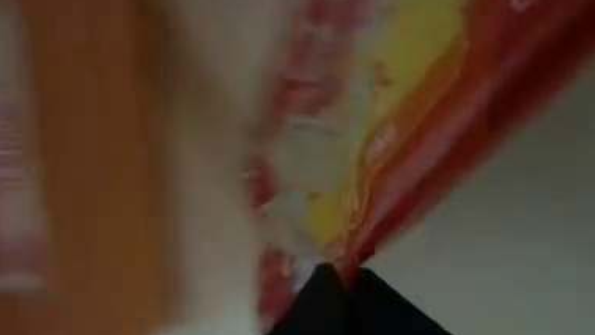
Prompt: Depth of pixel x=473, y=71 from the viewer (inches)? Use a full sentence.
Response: The estimated depth of pixel x=473, y=71 from the camera is 5.9 in.

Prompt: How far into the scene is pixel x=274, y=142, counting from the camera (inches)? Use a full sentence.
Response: Pixel x=274, y=142 sits 7.9 in from the camera.

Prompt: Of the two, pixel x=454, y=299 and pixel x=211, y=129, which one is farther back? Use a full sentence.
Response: Checking pixel x=454, y=299 against pixel x=211, y=129, the farther from the camera turns out to be pixel x=211, y=129.

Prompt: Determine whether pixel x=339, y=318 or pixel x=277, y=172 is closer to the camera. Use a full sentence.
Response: Between pixel x=277, y=172 and pixel x=339, y=318, the nearer to the camera turns out to be pixel x=339, y=318.

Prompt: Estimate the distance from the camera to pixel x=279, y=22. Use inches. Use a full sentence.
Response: The image puts pixel x=279, y=22 at a depth of 7.5 in.

